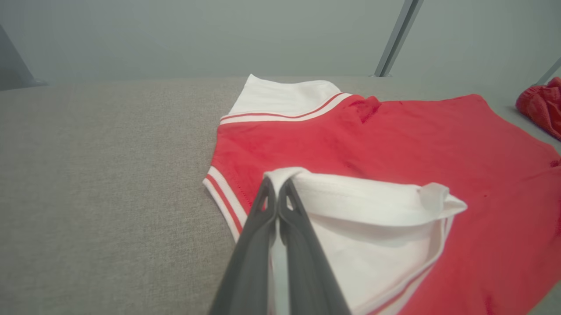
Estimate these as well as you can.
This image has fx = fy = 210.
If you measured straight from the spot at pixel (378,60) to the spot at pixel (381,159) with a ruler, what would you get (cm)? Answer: 64.9 centimetres
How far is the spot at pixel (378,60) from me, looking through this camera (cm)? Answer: The camera is 69.7 centimetres from the spot at pixel (378,60).
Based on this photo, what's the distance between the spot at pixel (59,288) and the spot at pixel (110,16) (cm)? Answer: That's roughly 57.2 centimetres.
